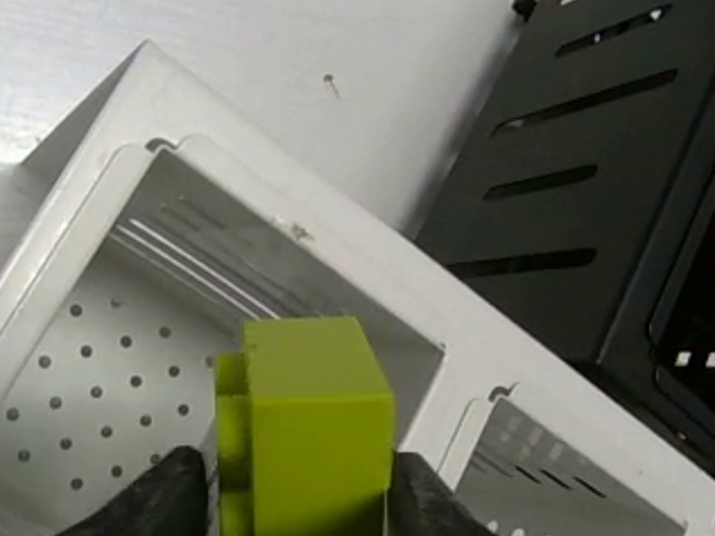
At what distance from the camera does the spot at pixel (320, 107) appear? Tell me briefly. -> 33.3 cm or so.
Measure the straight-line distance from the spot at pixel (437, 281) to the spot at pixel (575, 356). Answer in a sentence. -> That's roughly 5.1 cm.
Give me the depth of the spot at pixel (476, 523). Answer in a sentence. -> That's 10.5 cm.
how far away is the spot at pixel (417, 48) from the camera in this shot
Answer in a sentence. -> The depth is 35.7 cm.
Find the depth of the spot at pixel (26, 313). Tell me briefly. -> About 14.8 cm.
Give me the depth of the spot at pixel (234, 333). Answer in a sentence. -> It's roughly 28.6 cm from the lens.
